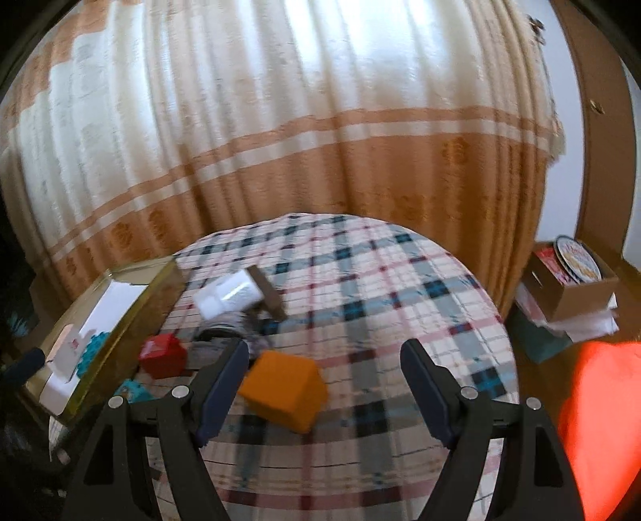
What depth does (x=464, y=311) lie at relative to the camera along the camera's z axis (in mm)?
184

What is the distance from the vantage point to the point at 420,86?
0.392 metres

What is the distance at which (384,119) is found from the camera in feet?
1.525

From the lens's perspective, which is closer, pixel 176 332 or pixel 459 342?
pixel 459 342

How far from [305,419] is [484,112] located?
2.051ft

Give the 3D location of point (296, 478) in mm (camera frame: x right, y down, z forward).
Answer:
(-16, 119, 109)

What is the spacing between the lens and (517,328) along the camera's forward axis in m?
0.645

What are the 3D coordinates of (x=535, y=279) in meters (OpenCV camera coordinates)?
(0.710, 0.010, 0.596)

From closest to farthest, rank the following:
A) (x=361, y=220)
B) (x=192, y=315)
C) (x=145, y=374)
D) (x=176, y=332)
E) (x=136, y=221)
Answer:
(x=145, y=374) → (x=176, y=332) → (x=192, y=315) → (x=361, y=220) → (x=136, y=221)

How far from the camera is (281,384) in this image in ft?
0.441

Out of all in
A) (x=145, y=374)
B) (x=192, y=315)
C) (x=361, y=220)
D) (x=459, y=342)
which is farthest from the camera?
(x=361, y=220)

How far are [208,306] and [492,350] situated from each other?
23.7 centimetres

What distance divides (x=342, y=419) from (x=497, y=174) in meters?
0.600

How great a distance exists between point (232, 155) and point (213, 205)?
0.130m

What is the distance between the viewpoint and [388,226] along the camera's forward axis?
34.5 cm

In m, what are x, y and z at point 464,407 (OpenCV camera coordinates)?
(0.046, 0.043, 0.063)

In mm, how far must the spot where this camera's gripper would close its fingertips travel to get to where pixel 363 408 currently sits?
57

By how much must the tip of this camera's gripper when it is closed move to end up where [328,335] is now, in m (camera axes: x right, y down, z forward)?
(0.004, 0.014, 0.079)

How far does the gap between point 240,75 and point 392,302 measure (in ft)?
1.634

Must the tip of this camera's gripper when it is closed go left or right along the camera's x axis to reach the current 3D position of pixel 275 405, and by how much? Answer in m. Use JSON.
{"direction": "left", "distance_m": 0.028}

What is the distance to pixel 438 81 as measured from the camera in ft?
1.323

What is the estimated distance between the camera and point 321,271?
0.295 meters

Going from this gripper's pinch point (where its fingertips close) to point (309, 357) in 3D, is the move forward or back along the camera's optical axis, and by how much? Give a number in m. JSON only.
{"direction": "forward", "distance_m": 0.063}

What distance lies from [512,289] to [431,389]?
2.542 feet

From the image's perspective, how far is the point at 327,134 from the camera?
17.84 inches

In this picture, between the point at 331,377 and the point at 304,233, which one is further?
the point at 304,233

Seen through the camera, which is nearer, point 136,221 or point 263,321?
point 263,321
